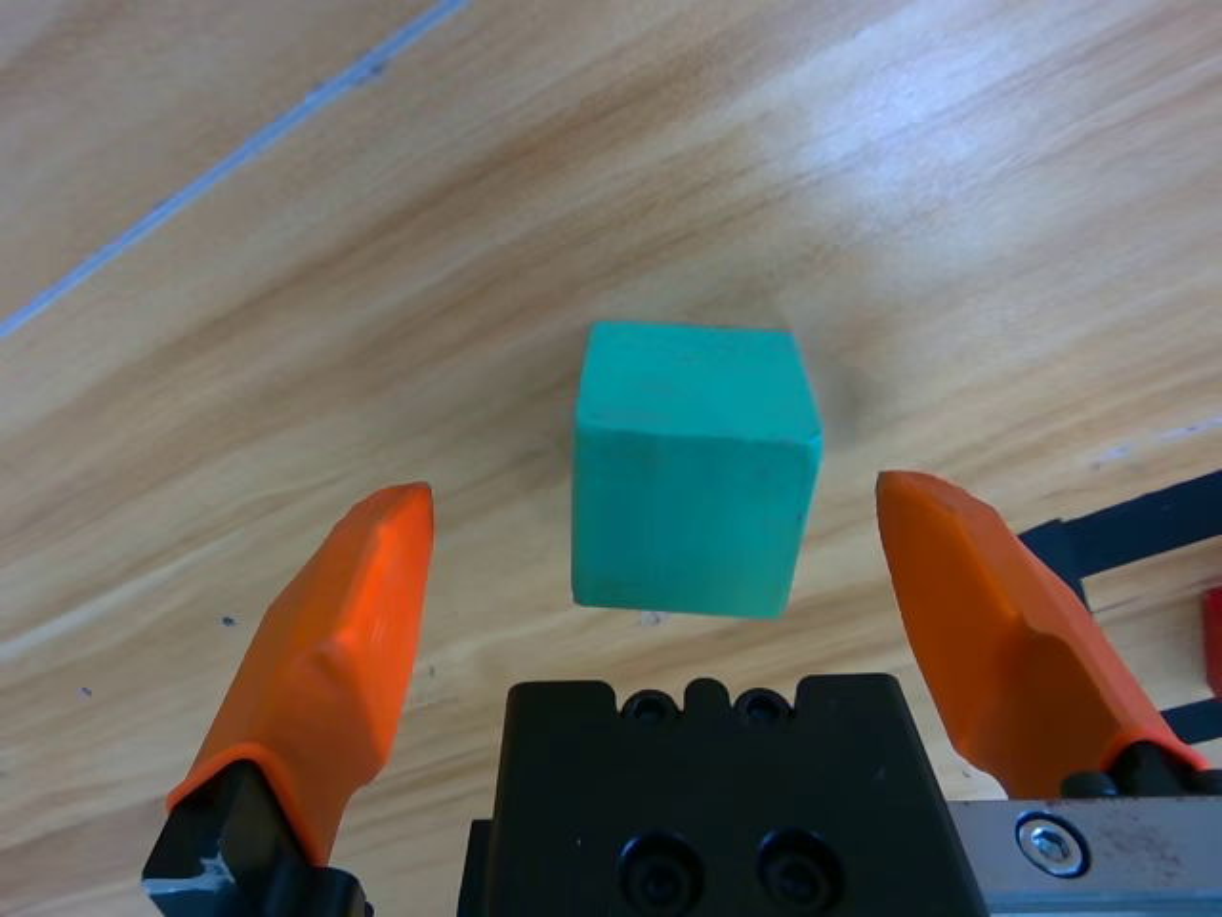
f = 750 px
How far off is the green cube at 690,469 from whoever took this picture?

about 4.8 inches

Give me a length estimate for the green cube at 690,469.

about 2.2 inches

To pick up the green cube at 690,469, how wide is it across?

about 1.5 inches

